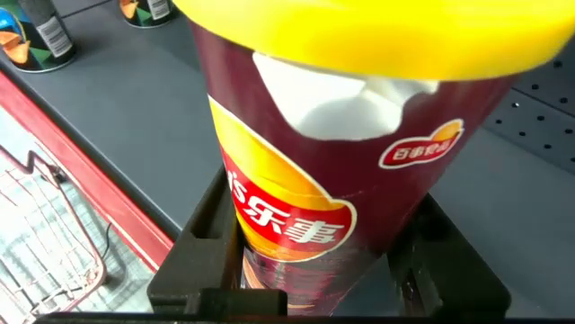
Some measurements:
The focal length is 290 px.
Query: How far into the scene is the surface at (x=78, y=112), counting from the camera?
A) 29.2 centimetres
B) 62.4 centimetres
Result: A
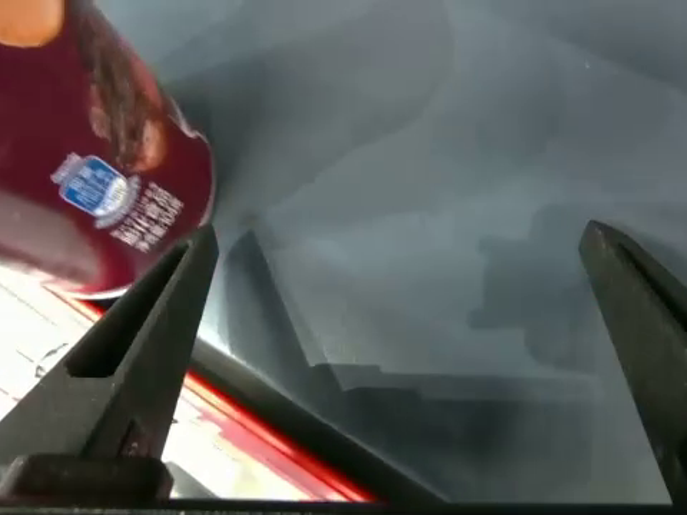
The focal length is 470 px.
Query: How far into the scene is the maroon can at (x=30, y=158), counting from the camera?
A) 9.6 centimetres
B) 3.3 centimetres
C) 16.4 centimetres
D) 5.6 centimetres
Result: A
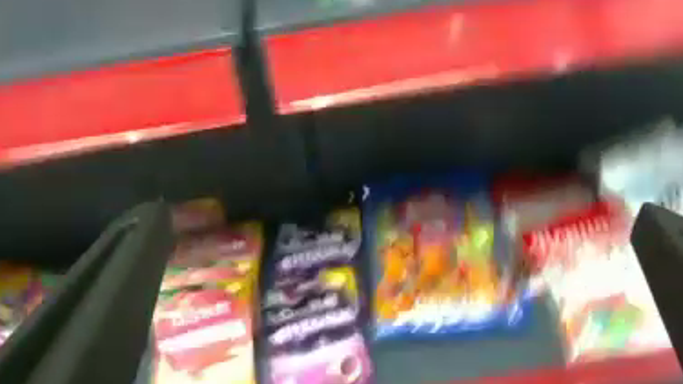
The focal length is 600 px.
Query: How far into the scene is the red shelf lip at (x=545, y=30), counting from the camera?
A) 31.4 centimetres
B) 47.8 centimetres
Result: A
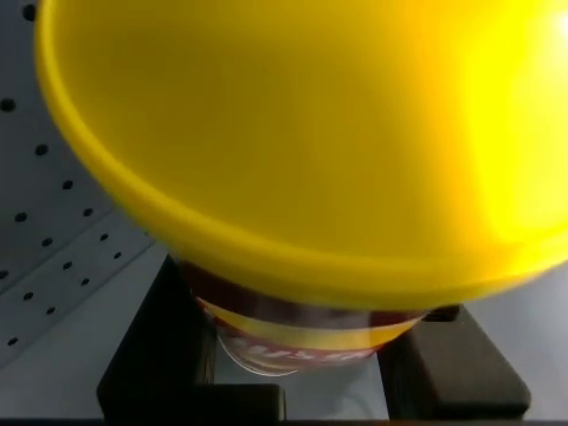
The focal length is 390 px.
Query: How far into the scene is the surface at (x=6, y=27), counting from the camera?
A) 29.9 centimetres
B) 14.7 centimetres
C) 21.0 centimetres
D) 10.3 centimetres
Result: B
